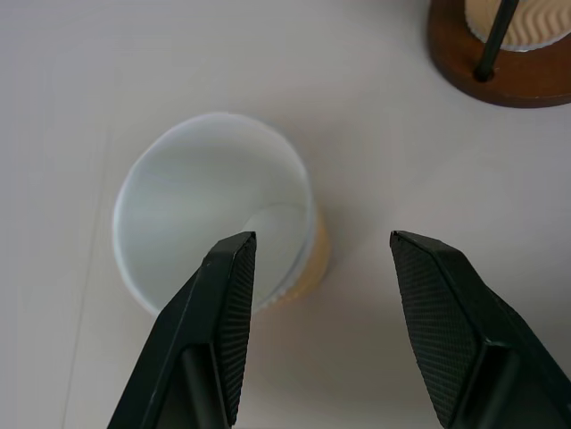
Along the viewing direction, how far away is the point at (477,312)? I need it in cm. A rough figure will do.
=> 6
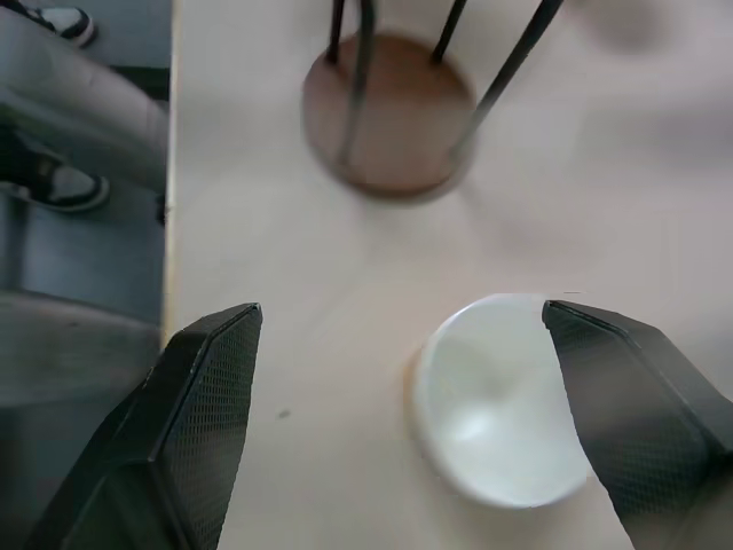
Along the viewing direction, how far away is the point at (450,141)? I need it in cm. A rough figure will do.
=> 27
